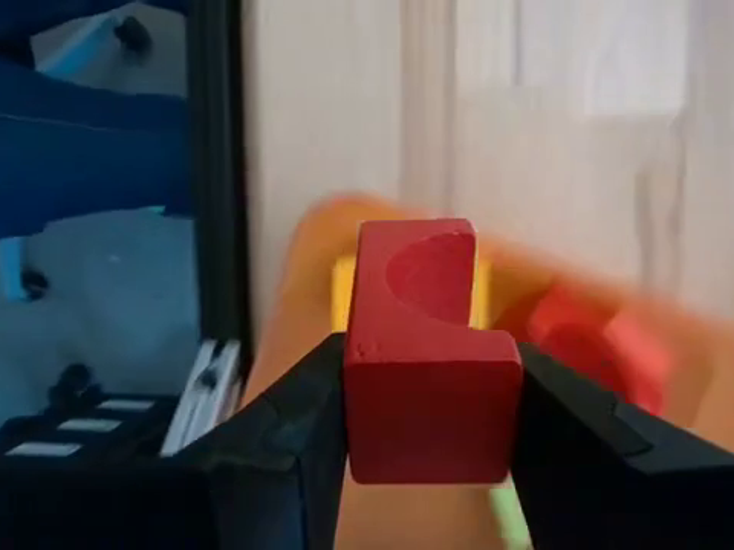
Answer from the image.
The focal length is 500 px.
Which is the closer of the two, the spot at column 350, row 460 or the orange tray located at column 687, row 401? The closer one is the spot at column 350, row 460.
Which is the closer of the two, the spot at column 500, row 401 or the spot at column 219, row 287? The closer one is the spot at column 500, row 401.
Which is the closer of the two, the spot at column 288, row 375 or the spot at column 647, row 113? The closer one is the spot at column 288, row 375.
Which is the closer of the two, the spot at column 569, row 292 or the spot at column 415, row 243? The closer one is the spot at column 415, row 243.
